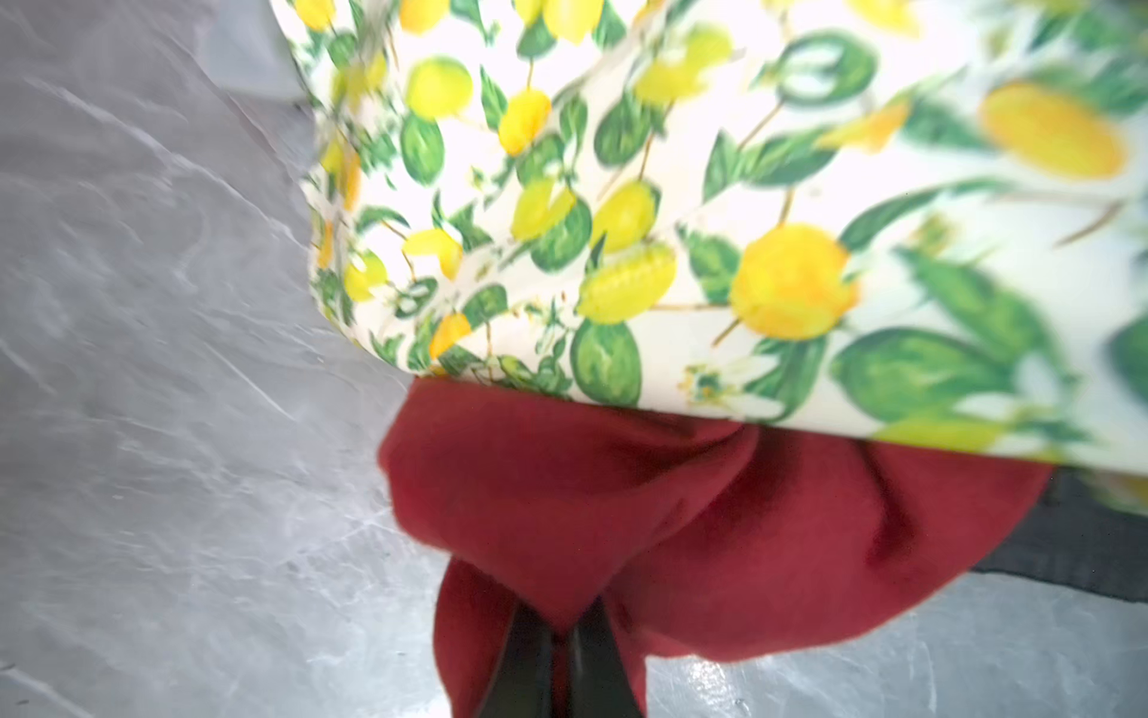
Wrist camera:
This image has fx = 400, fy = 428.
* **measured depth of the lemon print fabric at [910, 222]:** 72 mm.
